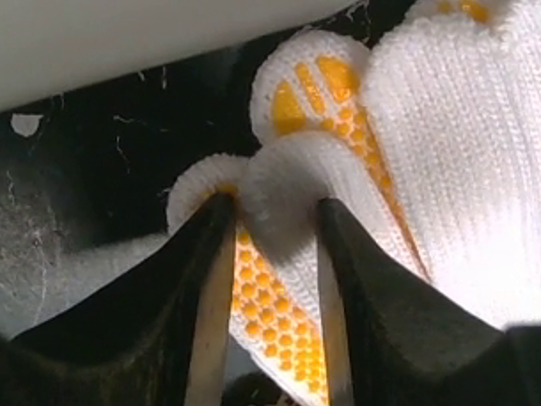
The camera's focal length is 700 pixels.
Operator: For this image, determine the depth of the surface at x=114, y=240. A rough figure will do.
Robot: That's 15cm.
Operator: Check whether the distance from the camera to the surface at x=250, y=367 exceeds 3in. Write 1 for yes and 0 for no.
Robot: 1
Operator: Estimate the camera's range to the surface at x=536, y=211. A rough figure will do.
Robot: Roughly 16cm from the viewpoint.
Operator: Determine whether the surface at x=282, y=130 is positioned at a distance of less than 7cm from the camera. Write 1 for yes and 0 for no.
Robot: 0
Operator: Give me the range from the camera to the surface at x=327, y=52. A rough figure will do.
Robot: Roughly 14cm from the viewpoint.
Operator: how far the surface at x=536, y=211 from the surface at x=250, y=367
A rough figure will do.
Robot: Best guess: 8cm.
